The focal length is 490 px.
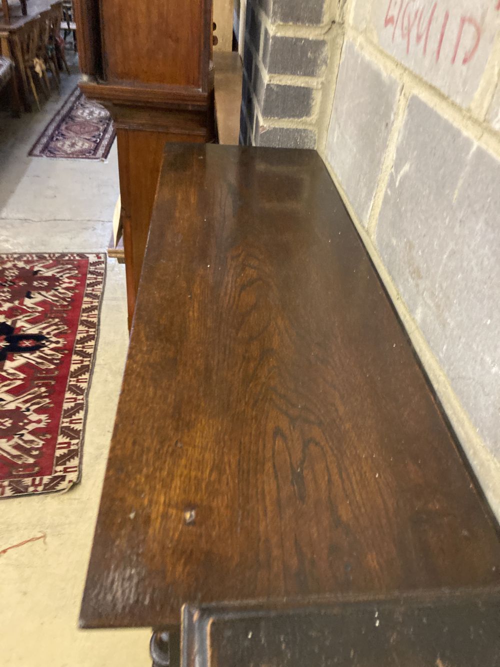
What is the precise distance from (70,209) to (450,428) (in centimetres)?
292

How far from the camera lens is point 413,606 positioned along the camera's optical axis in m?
0.31

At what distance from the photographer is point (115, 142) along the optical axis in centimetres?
405

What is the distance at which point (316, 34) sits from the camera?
94 centimetres

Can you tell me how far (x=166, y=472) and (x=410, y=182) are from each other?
0.45 meters

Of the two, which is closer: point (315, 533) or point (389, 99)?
point (315, 533)

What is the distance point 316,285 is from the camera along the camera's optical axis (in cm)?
64

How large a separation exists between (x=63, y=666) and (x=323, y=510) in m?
1.05

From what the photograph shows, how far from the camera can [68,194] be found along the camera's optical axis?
311cm

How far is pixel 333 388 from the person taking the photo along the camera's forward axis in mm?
493

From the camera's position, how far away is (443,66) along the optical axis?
0.54 meters

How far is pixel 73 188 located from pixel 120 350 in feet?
5.51

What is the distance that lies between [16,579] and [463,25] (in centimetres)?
144

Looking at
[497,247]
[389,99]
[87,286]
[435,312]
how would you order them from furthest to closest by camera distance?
[87,286] → [389,99] → [435,312] → [497,247]

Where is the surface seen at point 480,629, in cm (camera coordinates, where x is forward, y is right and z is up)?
(30, 14, -18)

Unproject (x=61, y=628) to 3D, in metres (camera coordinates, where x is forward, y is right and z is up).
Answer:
(1.16, -0.45, -0.70)

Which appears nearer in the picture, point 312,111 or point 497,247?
point 497,247

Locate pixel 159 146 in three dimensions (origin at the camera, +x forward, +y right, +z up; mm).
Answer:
(1378, -256, 527)

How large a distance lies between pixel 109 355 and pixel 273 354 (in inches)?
61.4

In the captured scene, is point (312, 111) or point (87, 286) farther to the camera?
point (87, 286)

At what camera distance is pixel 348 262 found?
0.69m

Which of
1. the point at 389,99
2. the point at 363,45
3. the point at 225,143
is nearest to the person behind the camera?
the point at 389,99

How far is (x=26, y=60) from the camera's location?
4352 millimetres
